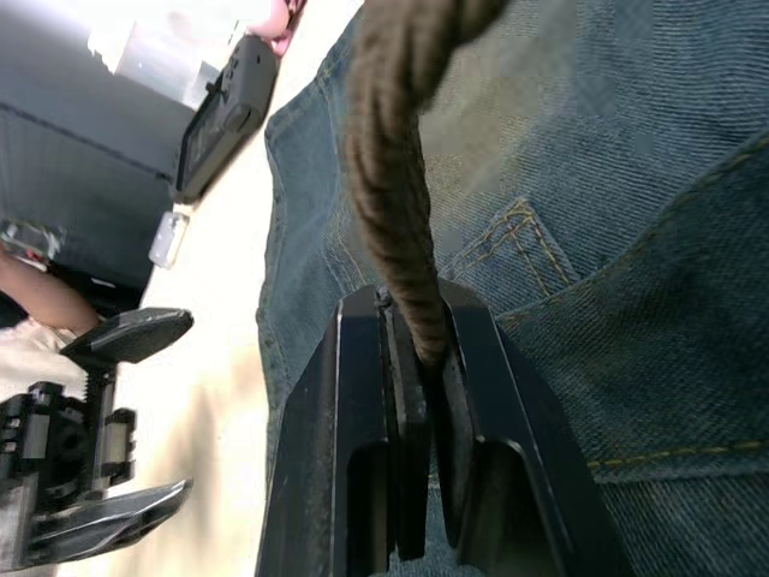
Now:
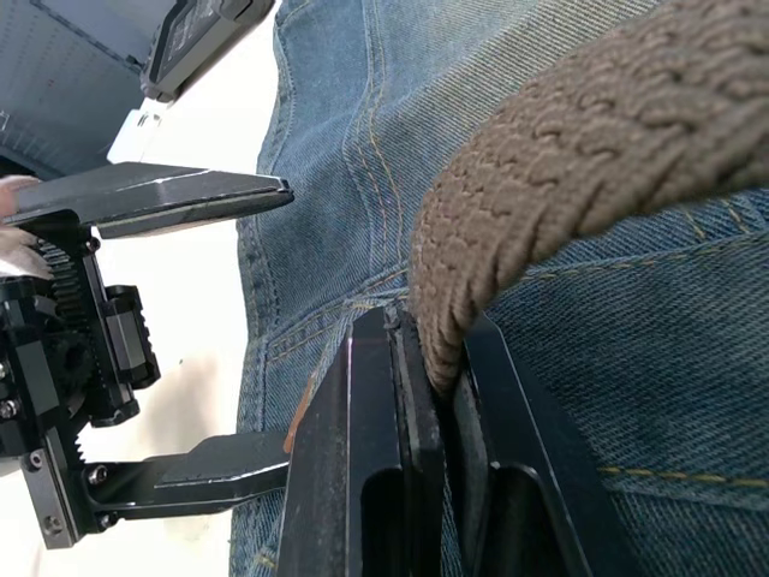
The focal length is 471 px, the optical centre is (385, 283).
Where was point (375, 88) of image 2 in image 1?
[342, 190]
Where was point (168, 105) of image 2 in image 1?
[194, 207]
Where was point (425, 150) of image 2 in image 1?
hidden
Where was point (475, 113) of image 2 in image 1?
hidden
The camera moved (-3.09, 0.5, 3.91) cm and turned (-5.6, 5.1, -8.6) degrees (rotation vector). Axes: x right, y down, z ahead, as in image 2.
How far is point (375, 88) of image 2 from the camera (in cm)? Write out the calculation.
In image 1: (342, 190)
Lens distortion: small
Corrected for the turn = (342, 190) rotated by (5.6, -5.1, 8.6) degrees = (316, 131)
Disparity in x = 316 - 375 = -59 px
Pixels from centre = 316 - 385 = -69 px
Depth = (focal length * move right - pixels from centre * move ahead) / disparity = (471 * (-3.09) - (-69) * 3.91) / (-59) = (-1455.39 - (-269.79)) / (-59) = -1185.6 / (-59) = 20.1 cm
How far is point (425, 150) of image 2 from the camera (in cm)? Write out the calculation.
In image 1: hidden, so can't triangulate
Depth by eye ≈ 15.8 cm
